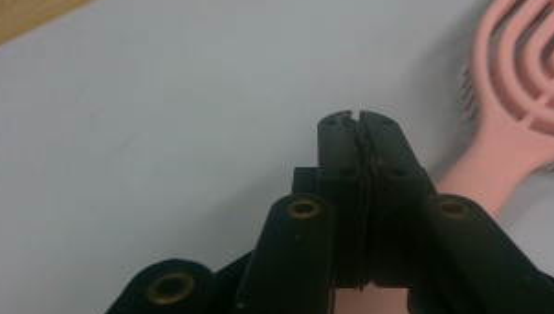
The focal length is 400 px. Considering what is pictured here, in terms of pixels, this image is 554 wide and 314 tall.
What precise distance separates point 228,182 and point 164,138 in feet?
0.13

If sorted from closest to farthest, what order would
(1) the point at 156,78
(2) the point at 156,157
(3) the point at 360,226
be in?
1. (3) the point at 360,226
2. (2) the point at 156,157
3. (1) the point at 156,78

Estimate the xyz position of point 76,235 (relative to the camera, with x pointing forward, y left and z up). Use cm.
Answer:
(17.3, 8.1, -3.2)

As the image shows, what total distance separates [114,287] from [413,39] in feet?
0.55

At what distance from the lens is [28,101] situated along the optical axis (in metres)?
0.21

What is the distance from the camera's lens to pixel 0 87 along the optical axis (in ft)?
0.72

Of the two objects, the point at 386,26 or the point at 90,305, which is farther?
the point at 386,26

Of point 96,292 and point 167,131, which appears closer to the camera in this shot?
point 96,292

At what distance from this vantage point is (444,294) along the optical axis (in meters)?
0.06

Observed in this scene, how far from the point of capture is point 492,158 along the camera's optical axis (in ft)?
0.42

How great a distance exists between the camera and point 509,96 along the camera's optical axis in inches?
5.23

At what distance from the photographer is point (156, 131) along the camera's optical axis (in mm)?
188

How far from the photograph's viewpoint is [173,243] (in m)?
0.16

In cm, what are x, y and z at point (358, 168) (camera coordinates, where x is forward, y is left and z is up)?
(8.6, -1.8, -0.2)

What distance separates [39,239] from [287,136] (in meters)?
0.11

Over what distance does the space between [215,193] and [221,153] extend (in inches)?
0.73

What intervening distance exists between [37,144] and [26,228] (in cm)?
4.1

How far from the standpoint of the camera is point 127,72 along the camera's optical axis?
0.682ft

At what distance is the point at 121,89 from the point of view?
0.668 ft

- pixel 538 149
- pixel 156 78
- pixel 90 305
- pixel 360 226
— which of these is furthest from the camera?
pixel 156 78

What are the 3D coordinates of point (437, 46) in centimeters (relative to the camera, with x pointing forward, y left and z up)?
(18.1, -7.7, 5.3)

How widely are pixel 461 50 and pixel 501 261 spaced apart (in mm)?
146

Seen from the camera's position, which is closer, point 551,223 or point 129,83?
point 551,223
